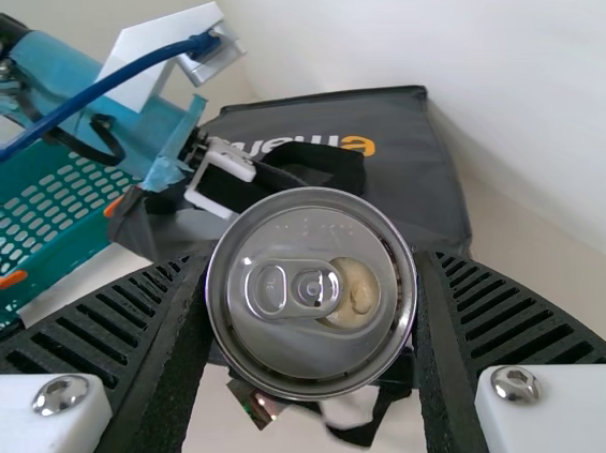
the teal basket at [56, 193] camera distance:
74 cm
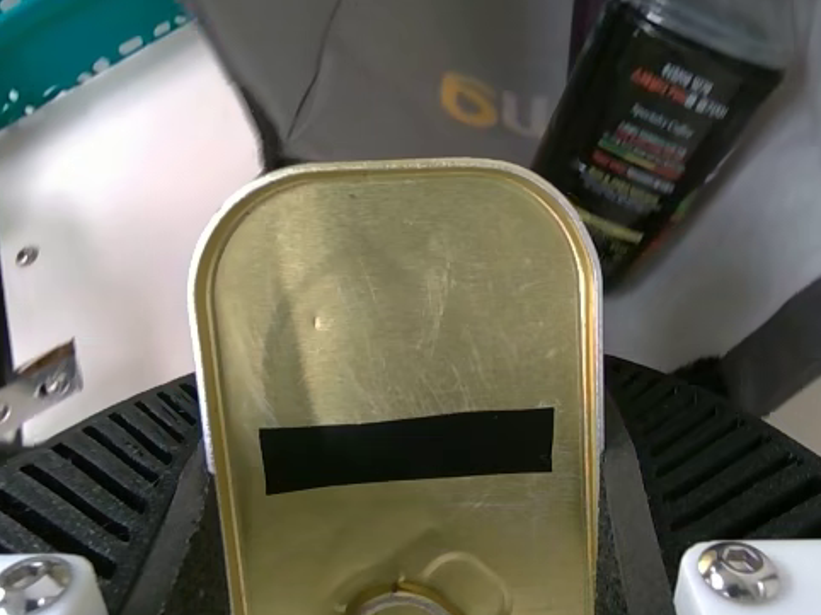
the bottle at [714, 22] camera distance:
21 cm
